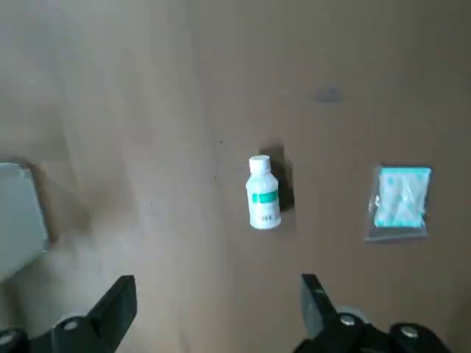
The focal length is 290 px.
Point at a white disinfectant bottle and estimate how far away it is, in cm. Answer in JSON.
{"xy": [262, 184], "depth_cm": 38.9}
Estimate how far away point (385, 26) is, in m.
0.351
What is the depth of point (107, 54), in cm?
39.8
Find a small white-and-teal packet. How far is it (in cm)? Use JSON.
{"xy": [402, 190], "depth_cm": 40.7}
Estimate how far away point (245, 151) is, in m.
0.417
